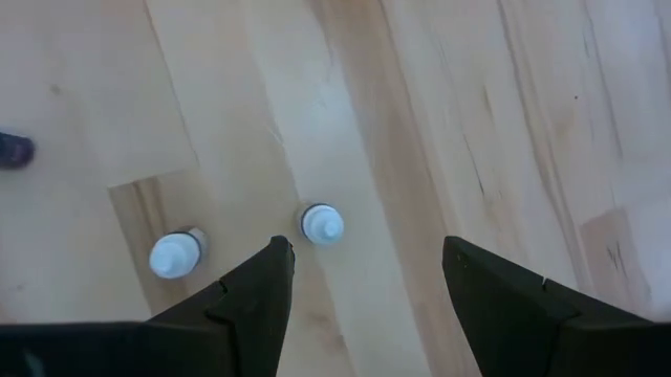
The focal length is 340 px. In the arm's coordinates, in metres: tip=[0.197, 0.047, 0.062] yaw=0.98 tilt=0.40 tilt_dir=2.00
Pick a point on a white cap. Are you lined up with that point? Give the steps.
White cap: at (322, 224)
Going straight down, the gripper lands at: (338, 229)
Gap right in the picture ≈ -0.007 m
Gap up in the picture ≈ 0.002 m
Picture right, in the arm's axes = (cos(yaw), sin(yaw)) = (cos(0.98), sin(0.98)) = (0.557, 0.830)
Picture up, in the arm's axes = (-sin(yaw), cos(yaw)) = (-0.830, 0.557)
Move = gap right × picture right + gap up × picture up = -0.007 × (0.557, 0.830) + 0.002 × (-0.830, 0.557) = (-0.006, -0.005) m
New position = tip + move = (0.197, 0.047) + (-0.006, -0.005) = (0.191, 0.042) m
Distance to move = √((-0.006)² + (-0.005)²) = 0.008 m
Lined up (within 0.02 m)? 0.008 < 0.02, so yes
